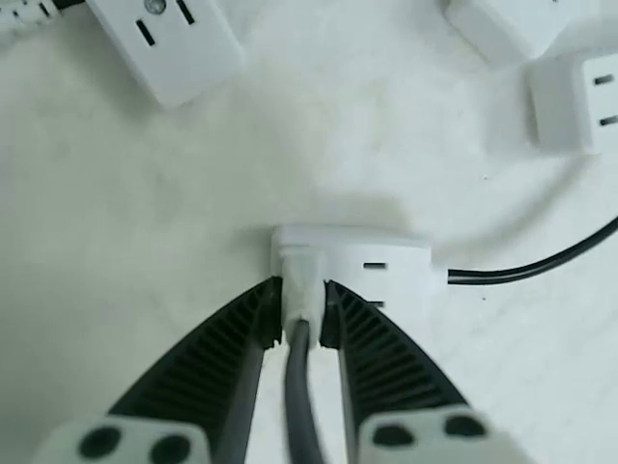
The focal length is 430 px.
### How much farther into the scene does the point at (446, 280) lie than the larger socket at (179, 43), in centimeters? No need to be exact.
I'd say 4 cm.

### Say whether the small white outlet socket at (372, 266) is located less than 20 cm from the camera that shot this.
Yes

### From where this photo was taken, how far away is the point at (527, 138), in centimeters? No need to be exact.
17 cm or so.

### Tell me the distance from the viewpoint to the point at (594, 40). Use centimeters. No need to be exact.
Roughly 16 cm from the viewpoint.

### Could you tell me how far apart the larger socket at (179, 43) and the point at (225, 202) really are, in centimeters? No need to be exact.
About 6 cm, straight-line.

### how far away is the small white outlet socket at (372, 266) from the point at (527, 138)
Use centimeters. No need to be exact.
Around 8 cm.

